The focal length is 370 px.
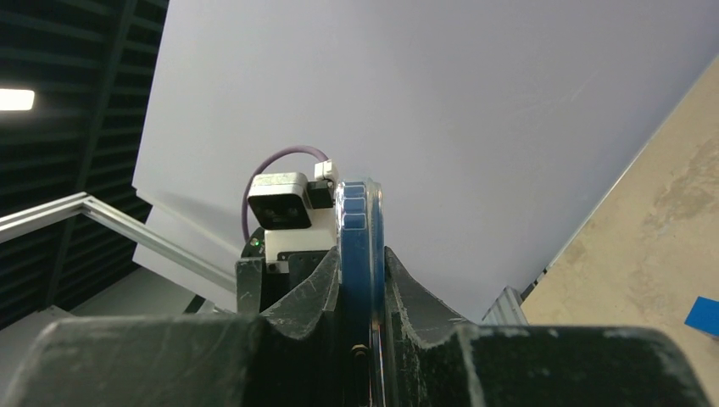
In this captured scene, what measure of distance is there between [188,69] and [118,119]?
7.286ft

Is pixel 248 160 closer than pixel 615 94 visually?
No

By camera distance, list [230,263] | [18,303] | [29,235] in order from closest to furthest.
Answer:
[230,263] < [29,235] < [18,303]

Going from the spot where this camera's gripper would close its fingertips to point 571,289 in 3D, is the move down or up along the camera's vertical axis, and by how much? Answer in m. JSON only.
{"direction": "down", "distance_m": 0.107}

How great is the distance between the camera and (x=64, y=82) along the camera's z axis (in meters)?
2.109

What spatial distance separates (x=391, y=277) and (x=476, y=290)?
2.482ft

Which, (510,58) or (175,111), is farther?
(175,111)

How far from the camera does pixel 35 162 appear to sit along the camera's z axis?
6.957ft

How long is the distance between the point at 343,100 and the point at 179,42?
0.383m

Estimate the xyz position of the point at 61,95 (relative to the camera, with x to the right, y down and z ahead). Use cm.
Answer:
(-177.3, -65.8, 211.5)

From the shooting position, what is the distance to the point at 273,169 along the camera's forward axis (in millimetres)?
830

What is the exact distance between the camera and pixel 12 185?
2057mm

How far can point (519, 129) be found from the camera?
67.8cm

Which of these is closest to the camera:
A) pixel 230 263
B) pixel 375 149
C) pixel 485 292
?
pixel 375 149

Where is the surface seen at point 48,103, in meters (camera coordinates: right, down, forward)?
(-1.805, -0.600, 2.067)

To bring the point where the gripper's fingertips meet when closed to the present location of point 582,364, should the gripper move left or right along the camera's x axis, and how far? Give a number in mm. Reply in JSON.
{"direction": "right", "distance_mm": 21}

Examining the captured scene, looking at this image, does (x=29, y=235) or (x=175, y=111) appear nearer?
(x=175, y=111)

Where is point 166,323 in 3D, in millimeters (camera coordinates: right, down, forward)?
(-19, 11, 35)

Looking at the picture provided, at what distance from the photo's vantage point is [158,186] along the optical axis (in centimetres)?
93.6

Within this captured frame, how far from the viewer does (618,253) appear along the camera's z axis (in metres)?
0.541

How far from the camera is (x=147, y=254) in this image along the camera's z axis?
3.524ft

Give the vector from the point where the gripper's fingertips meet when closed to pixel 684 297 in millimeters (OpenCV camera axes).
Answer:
(364, 75, 265)

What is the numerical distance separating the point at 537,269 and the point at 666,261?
307 mm

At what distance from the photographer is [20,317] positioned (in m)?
2.501

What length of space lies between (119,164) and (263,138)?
2.480 metres

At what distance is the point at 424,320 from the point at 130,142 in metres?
3.211

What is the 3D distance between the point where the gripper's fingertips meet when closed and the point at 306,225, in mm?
145
